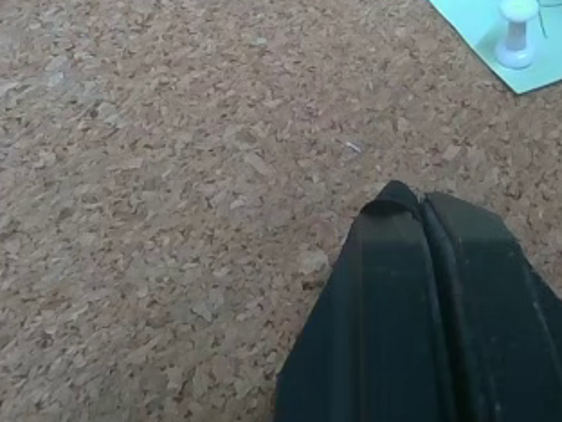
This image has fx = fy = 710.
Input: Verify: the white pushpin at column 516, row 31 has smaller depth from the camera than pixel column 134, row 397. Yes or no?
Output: No.
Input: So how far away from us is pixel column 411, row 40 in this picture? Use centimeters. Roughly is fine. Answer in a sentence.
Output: Pixel column 411, row 40 is at a depth of 13 centimeters.
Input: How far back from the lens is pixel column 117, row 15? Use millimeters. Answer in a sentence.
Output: Pixel column 117, row 15 lies at roughly 134 millimeters from the camera.
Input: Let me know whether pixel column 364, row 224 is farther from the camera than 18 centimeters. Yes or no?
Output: No.
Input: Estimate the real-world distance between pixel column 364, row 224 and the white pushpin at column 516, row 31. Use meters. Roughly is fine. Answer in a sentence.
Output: The estimated distance from the white pushpin at column 516, row 31 to pixel column 364, row 224 is 0.06 meters.
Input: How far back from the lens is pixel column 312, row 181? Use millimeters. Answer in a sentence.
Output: The estimated depth of pixel column 312, row 181 from the camera is 112 millimeters.
